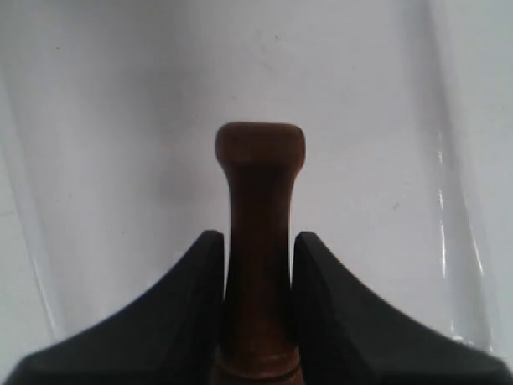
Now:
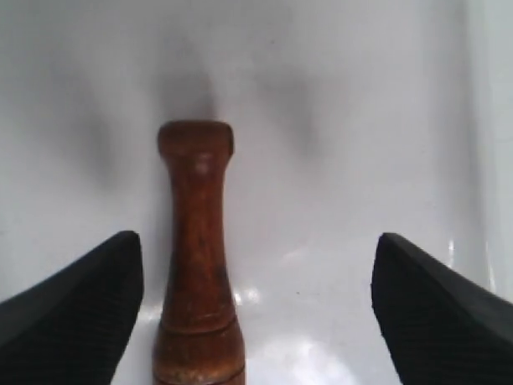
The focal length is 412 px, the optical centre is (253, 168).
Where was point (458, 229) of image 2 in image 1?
[442, 184]
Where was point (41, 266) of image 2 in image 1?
[100, 223]
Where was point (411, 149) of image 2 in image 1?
[399, 117]
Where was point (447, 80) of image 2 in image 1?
[426, 58]
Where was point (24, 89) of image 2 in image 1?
[82, 81]
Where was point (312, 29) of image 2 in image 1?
[311, 21]
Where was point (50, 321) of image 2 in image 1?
on the gripper
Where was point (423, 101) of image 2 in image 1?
[407, 76]
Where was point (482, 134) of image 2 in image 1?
[459, 102]
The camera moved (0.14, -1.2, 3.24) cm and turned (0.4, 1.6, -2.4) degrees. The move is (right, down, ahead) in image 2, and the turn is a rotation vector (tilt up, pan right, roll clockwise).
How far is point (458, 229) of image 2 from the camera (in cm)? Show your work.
Same point in image 1: (442, 184)
Lens distortion: small
With the camera's turn undone = (442, 184) rotated by (-0.4, -1.6, 2.4) degrees = (427, 194)
Parallax in y = 194 − 229 = -35 px
Pixels from centre = 194 − 168 = 26 px
Depth = (focal length × move down − pixels from centre × move ahead) ÷ parallax = (412 × (-1.2) − 26 × 3.24) ÷ (-35) = (-494.4 − 84.24) ÷ (-35) = -578.64 ÷ (-35) = 16.5 cm
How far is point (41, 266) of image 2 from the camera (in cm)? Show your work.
Same point in image 1: (100, 223)
Lens distortion: small
With the camera's turn undone = (100, 223) rotated by (-0.4, -1.6, 2.4) degrees = (84, 220)
Parallax in y = 220 − 266 = -46 px
Pixels from centre = 220 − 168 = 52 px
Depth = (focal length × move down − pixels from centre × move ahead) ÷ parallax = (412 × (-1.2) − 52 × 3.24) ÷ (-46) = (-494.4 − 168.48) ÷ (-46) = -662.88 ÷ (-46) = 14.4 cm
